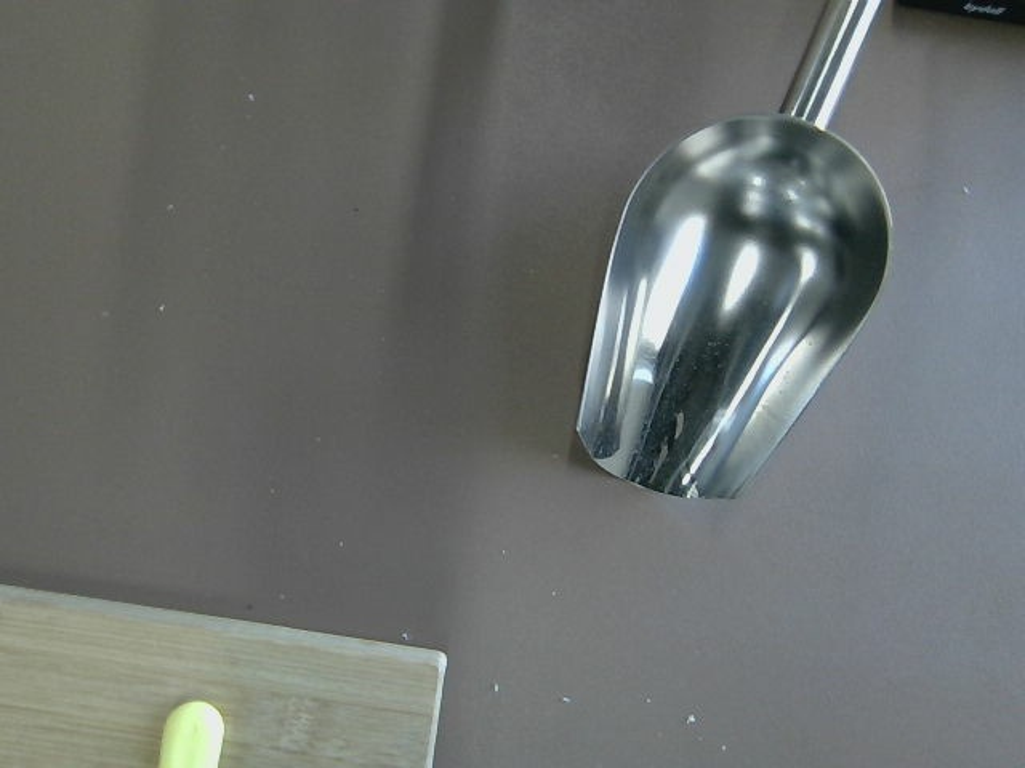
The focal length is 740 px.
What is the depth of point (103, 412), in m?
0.310
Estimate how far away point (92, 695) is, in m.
0.291
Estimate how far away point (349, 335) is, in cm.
31.0
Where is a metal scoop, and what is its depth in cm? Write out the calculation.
Position in the image: (731, 320)
Endpoints: (625, 208), (882, 276)
Span in pixels = sqrt((882 - 625)^2 + (276 - 208)^2) = 266 px
Physical span: about 9.5 cm
Distance from the camera = focal length * physical span / span in pixels = 740 * 9.5 / 266 = 26.4 cm
